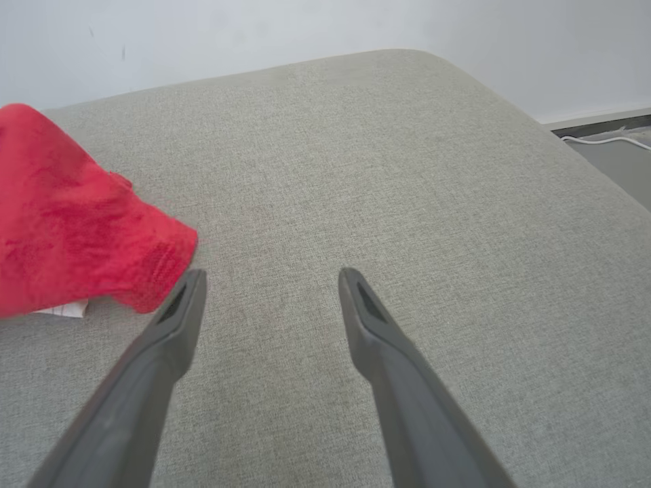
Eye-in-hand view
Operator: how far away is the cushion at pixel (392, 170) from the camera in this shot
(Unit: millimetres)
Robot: 268mm
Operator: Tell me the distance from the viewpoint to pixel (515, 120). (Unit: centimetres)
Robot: 33.6cm
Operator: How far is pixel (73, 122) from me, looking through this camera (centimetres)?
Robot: 30.6cm
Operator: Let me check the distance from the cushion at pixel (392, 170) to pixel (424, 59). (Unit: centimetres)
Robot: 25.8cm
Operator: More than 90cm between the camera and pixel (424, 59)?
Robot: No
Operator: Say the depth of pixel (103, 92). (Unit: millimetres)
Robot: 483mm
